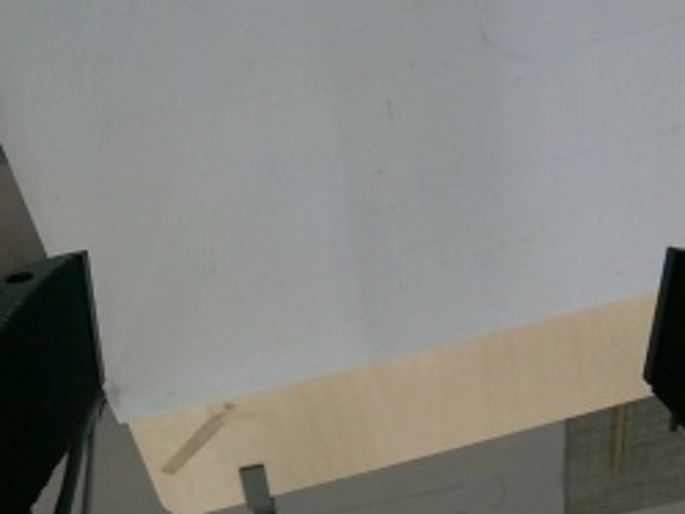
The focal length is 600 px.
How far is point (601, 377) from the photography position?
51.0cm

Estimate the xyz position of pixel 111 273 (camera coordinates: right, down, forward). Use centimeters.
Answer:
(-15.2, 1.1, 38.5)

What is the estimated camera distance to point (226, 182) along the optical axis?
376 mm

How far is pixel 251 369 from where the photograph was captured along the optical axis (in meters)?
0.432

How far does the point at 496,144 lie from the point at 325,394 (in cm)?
22.6

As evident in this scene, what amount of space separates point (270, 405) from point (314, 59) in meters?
0.261

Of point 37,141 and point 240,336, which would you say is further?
point 240,336

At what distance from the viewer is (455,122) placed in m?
0.388

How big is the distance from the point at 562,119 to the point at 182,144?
24.8 centimetres

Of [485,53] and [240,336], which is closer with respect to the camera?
[485,53]

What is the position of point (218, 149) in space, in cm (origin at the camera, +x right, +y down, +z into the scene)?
(-7.7, -6.7, 36.6)

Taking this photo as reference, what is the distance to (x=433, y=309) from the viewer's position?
439 millimetres

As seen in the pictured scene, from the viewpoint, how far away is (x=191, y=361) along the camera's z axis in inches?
16.57

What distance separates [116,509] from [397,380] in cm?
96.4

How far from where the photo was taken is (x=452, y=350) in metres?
0.474

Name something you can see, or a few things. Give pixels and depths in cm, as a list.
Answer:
- mat [386, 114]: 37.8 cm

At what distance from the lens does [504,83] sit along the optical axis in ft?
1.263

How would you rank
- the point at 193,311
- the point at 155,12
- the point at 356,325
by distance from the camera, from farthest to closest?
the point at 356,325
the point at 193,311
the point at 155,12
